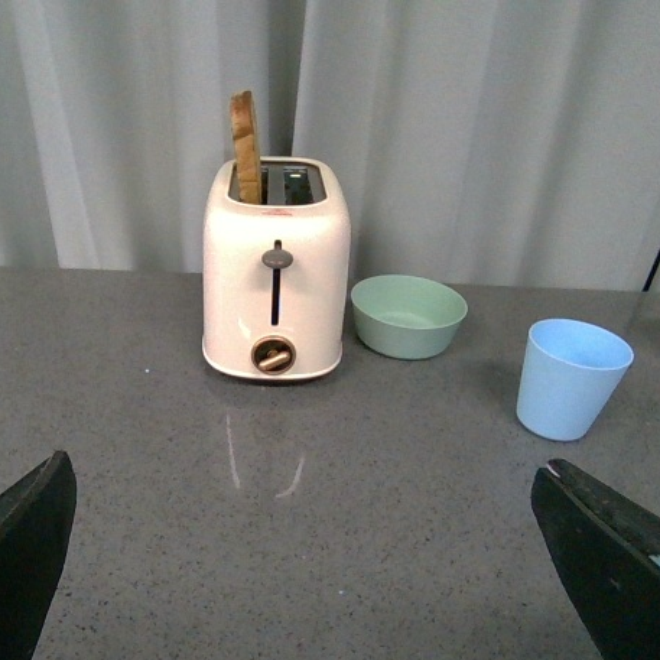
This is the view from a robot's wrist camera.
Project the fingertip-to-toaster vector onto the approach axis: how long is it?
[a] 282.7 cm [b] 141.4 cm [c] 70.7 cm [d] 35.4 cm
d
